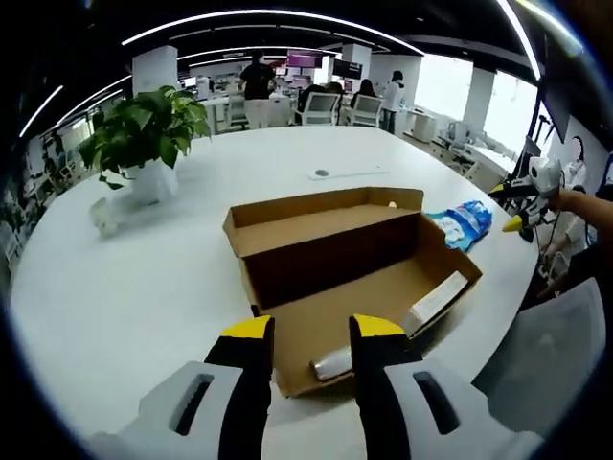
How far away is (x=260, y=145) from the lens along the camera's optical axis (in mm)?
738

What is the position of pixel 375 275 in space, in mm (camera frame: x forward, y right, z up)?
(311, 101, -76)

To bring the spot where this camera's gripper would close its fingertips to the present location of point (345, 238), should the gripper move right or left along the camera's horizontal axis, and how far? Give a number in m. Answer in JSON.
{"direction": "right", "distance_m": 0.044}

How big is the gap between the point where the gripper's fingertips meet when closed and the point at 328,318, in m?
0.148

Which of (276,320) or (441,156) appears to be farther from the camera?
(441,156)

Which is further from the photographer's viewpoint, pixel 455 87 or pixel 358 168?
pixel 455 87

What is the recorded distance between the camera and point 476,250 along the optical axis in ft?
1.219

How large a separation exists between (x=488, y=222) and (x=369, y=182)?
1.205 ft

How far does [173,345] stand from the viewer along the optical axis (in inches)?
7.55

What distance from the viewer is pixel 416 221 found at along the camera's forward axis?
0.314 meters

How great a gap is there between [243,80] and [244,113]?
544mm

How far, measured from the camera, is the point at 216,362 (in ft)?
0.202

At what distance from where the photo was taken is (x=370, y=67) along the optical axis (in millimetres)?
5077

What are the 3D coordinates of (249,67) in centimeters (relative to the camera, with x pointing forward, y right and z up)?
(193.1, -83.7, 210.3)

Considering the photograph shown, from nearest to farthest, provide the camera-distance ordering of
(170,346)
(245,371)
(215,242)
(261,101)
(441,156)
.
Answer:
1. (245,371)
2. (170,346)
3. (215,242)
4. (261,101)
5. (441,156)

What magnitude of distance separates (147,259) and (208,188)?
255 millimetres

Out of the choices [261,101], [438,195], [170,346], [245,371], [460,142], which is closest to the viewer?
[245,371]

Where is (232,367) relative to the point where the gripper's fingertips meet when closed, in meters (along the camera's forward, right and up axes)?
(-0.065, -0.029, -0.003)

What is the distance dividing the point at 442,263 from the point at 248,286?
287mm

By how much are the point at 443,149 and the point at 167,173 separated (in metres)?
4.811

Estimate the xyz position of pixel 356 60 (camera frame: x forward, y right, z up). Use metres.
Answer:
(4.689, 1.371, 5.317)

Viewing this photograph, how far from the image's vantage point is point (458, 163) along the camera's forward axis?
3064 mm

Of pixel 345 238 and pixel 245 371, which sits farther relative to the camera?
pixel 345 238

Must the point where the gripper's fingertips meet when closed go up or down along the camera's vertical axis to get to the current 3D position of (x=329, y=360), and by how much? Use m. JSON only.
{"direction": "down", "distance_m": 0.094}

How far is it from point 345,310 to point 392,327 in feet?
0.598

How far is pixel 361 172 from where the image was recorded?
1.962 ft

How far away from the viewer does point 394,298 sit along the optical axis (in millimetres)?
279
